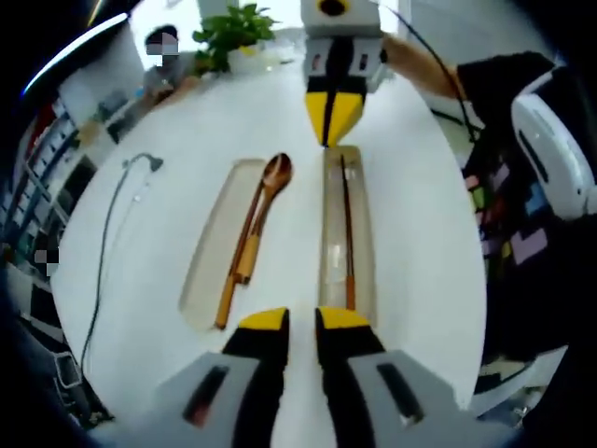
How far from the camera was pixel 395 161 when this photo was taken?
0.880 ft

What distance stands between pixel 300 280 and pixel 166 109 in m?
0.905

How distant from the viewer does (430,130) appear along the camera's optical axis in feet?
1.042

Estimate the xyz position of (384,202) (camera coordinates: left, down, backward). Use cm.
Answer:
(-10.1, -2.5, -23.1)

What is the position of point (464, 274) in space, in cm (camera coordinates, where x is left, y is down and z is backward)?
(-19.0, 6.3, -16.9)

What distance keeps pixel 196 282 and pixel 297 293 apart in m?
0.120

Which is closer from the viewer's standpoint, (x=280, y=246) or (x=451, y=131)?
(x=280, y=246)

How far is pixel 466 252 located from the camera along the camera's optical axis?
182mm

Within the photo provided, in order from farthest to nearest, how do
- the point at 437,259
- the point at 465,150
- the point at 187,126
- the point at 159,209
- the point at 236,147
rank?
the point at 465,150 → the point at 187,126 → the point at 236,147 → the point at 159,209 → the point at 437,259

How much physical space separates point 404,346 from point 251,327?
0.505ft

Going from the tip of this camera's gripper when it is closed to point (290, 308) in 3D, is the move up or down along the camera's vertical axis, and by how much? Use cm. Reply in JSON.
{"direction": "down", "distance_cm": 3.3}

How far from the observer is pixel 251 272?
196 millimetres

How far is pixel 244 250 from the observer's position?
8.11 inches

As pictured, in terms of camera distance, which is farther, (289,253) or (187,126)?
(187,126)

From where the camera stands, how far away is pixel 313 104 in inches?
5.77

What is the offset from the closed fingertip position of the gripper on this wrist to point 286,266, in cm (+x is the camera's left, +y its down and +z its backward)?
(1.6, -0.4, -7.6)

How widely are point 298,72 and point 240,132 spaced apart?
1.424ft

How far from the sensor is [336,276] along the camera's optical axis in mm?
188

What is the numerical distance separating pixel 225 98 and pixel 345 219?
1.815ft

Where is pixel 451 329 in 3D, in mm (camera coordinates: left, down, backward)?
(-156, 114, -141)

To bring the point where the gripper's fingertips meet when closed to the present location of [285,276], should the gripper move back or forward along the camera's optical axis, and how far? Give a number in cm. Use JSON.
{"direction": "forward", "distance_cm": 7.0}

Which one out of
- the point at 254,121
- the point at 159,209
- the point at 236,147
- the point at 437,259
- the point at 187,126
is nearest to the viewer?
the point at 437,259

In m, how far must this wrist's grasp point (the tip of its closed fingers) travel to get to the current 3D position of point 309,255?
0.082

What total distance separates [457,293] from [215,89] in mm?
913

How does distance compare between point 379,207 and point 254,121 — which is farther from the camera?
point 254,121

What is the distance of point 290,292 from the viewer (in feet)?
0.609

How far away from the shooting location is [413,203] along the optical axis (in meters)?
0.227
